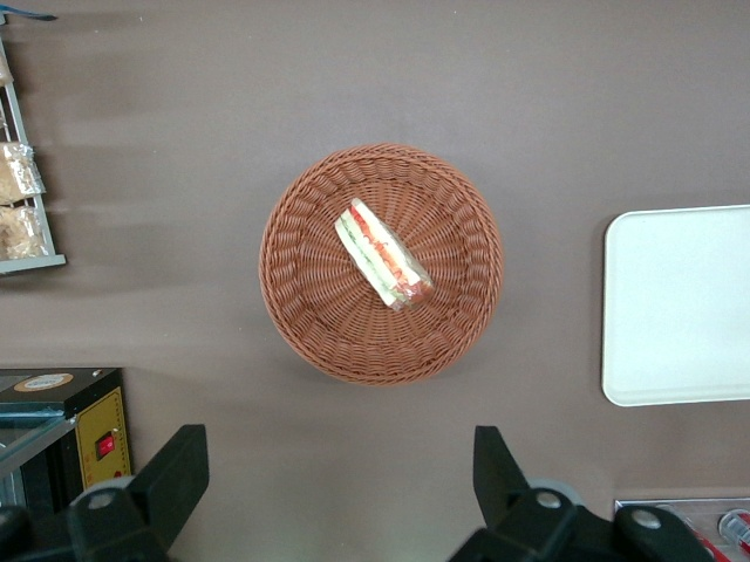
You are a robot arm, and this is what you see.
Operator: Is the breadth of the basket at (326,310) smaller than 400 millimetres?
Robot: Yes.
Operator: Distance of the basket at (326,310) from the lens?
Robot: Approximately 60.2 centimetres.
